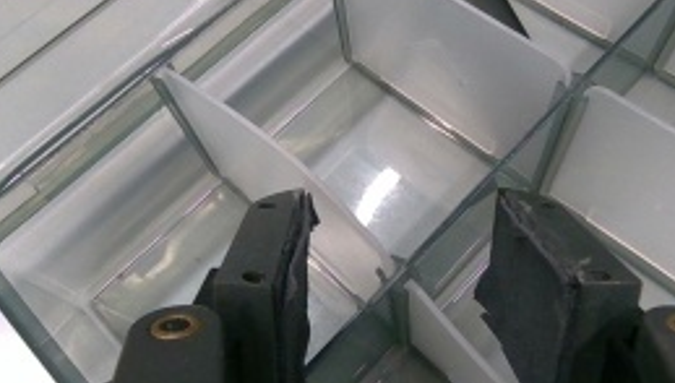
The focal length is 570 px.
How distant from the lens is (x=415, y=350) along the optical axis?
120 mm

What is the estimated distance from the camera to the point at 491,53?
0.113 meters

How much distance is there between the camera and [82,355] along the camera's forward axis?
0.131 metres

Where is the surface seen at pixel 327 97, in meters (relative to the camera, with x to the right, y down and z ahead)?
(-0.003, -0.025, 0.158)

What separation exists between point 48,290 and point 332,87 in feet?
0.295

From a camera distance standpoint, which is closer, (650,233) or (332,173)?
(650,233)

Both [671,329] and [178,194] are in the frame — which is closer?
[671,329]

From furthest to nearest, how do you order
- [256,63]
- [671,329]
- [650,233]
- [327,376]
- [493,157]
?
[256,63]
[493,157]
[650,233]
[327,376]
[671,329]

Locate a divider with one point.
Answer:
(267,186)

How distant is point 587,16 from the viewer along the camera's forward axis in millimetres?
153

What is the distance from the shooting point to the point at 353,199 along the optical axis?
14.2 cm

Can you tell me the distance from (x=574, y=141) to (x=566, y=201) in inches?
0.78

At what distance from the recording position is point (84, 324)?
0.136 metres

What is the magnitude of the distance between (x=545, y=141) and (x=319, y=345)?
65 mm

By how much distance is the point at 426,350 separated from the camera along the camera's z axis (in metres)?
0.111

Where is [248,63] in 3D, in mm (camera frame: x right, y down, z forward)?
(-25, -36, 166)

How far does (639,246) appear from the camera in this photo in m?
0.120

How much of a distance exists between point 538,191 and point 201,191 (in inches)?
3.30
